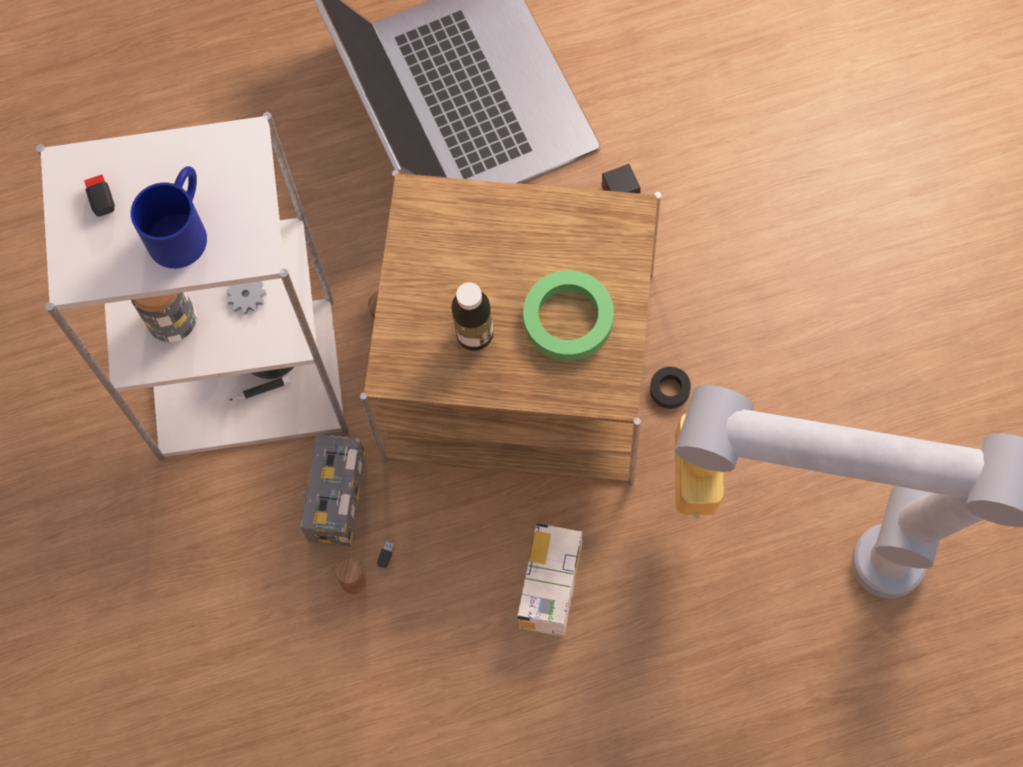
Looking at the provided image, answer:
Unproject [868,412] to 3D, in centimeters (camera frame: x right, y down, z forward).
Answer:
(49.9, 4.0, 253.6)

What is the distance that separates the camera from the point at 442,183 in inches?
93.43

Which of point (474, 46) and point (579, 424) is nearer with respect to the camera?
point (579, 424)

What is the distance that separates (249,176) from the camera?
2057 mm

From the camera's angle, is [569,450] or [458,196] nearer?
[458,196]

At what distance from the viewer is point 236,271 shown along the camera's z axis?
6.622 feet

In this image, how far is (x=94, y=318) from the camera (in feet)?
8.61

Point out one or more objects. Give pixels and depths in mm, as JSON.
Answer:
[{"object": "mug", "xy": [170, 222], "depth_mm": 2037}]

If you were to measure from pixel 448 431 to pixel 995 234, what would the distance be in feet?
2.82

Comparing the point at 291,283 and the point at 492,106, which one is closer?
the point at 291,283

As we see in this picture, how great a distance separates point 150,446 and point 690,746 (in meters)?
0.84

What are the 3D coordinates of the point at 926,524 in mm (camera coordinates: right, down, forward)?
(499, 170, 2180)

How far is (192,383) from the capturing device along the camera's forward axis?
2.57 m

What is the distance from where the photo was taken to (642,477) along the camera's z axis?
2.52 metres

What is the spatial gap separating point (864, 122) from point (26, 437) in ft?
4.28

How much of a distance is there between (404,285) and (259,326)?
192 mm

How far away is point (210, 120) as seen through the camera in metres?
2.73

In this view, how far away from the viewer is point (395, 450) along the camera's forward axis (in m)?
2.53
